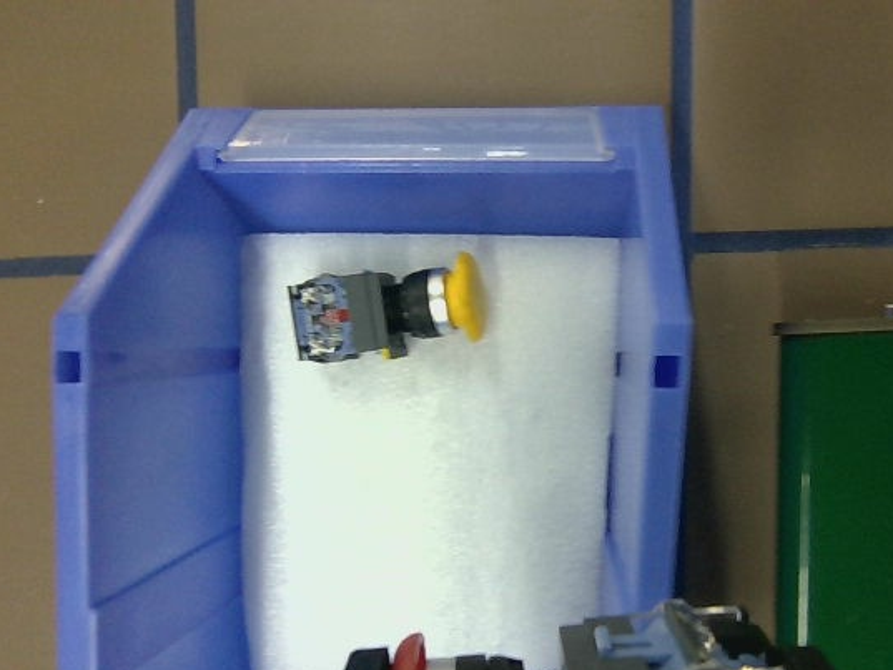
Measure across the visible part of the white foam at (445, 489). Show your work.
Real size: about 16.5 cm
Endpoints: (245, 489), (604, 489)
Size in the image = 604 - 245 = 359 px
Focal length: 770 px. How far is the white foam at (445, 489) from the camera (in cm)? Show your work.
Depth = focal length * real size / size in the image = 770 * 16.5 / 359 = 35.4 cm
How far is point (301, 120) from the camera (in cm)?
32.6
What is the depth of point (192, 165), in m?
0.310
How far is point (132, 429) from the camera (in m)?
0.276
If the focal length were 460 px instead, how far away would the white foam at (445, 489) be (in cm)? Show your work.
Depth = focal length * real size / size in the image = 460 * 16.5 / 359 = 21.1 cm
